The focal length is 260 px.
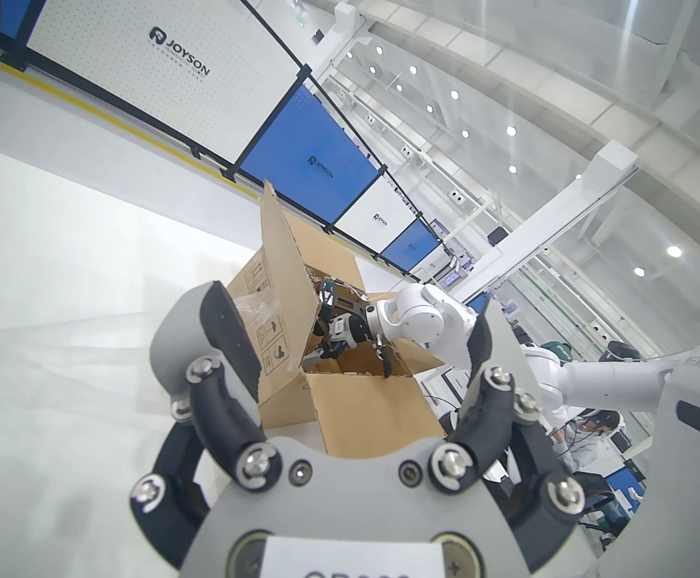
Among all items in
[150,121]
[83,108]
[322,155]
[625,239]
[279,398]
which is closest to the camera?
[279,398]

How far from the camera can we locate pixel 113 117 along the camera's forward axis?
1663 millimetres

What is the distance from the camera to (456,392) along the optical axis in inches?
122.77

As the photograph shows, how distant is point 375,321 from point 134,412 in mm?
362

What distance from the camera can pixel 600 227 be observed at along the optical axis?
715.1cm

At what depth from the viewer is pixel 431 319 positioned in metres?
0.439

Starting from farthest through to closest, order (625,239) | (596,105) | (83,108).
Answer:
(625,239) > (596,105) > (83,108)

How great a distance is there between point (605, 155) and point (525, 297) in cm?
410.3

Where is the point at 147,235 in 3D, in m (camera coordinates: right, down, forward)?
(-0.391, -0.103, 0.474)

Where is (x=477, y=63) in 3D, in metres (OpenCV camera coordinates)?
(3.128, -5.852, 6.377)

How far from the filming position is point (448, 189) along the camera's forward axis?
7621mm

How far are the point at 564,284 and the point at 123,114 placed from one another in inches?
392.63

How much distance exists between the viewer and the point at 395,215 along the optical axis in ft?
13.464

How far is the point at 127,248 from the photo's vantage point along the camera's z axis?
0.423 metres

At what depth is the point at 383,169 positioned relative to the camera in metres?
3.275

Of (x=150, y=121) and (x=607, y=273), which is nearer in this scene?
(x=150, y=121)

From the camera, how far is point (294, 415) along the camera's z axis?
1.381 feet

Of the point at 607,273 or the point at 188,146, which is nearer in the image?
the point at 188,146

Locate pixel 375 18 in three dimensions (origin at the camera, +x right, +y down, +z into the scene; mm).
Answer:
(534, -7720, 6974)

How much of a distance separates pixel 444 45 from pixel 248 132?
24.497ft

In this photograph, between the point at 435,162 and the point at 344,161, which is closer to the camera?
the point at 344,161

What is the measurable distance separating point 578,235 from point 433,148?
16.915 feet

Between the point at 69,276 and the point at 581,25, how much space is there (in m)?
8.432
